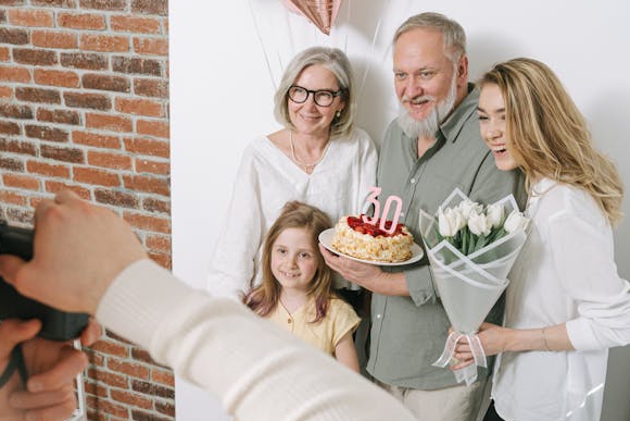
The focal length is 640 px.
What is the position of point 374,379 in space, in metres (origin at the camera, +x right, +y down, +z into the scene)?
(0.21, 0.60, 2.29)

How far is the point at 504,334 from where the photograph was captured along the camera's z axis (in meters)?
1.89

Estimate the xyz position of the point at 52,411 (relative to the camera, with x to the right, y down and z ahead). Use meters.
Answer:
(-0.32, 0.24, 0.77)

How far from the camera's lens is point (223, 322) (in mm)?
565

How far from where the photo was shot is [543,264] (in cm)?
181

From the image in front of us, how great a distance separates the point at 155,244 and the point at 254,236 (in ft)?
2.02

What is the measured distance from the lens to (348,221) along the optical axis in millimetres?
2002

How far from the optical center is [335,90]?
210 centimetres

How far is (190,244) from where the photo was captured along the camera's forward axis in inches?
102

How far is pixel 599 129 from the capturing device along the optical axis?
2.02 meters

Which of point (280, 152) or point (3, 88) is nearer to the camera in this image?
point (280, 152)

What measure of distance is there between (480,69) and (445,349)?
892 mm

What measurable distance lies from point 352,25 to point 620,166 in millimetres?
967

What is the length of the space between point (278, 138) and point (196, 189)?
0.48 metres

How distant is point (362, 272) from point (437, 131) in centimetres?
49

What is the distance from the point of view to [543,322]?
6.17 ft

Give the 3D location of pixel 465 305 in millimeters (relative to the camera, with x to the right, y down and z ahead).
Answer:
(424, 266, 1827)

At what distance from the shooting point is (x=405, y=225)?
6.85ft

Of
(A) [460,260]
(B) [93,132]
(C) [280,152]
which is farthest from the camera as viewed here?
(B) [93,132]

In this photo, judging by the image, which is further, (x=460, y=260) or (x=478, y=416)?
(x=478, y=416)

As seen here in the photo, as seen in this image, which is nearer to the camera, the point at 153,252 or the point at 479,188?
the point at 479,188

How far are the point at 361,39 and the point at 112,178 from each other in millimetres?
1193

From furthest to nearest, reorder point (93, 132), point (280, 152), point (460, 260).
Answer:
1. point (93, 132)
2. point (280, 152)
3. point (460, 260)
